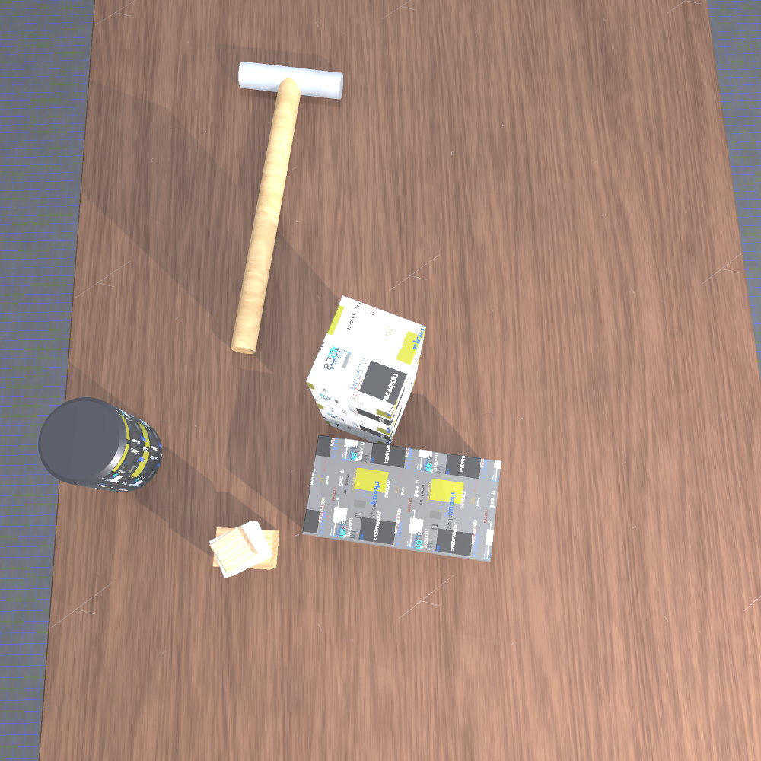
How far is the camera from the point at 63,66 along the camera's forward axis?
177.1 cm

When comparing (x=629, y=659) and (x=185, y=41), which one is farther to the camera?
(x=185, y=41)

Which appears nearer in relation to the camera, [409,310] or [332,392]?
[332,392]

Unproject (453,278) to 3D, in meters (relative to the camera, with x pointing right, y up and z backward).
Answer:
(0.076, 0.106, -0.746)

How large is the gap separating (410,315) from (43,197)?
51.81 inches

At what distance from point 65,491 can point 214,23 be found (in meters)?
0.539

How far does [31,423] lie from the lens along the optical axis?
62.14 inches

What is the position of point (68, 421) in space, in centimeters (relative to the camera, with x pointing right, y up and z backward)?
(-26.2, -3.4, -60.3)

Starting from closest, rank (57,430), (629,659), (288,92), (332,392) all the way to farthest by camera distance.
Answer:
1. (332,392)
2. (57,430)
3. (629,659)
4. (288,92)

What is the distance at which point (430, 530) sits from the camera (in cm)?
62.1

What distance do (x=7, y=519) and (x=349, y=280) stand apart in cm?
116.8

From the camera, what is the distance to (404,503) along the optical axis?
0.626m

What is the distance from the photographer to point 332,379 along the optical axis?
0.521 metres

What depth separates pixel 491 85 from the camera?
795 millimetres

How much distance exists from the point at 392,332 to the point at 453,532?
0.650 feet

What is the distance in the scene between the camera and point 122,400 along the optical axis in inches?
28.31

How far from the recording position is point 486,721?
0.654 meters

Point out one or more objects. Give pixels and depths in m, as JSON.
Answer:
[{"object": "box", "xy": [366, 370], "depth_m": 0.522}]
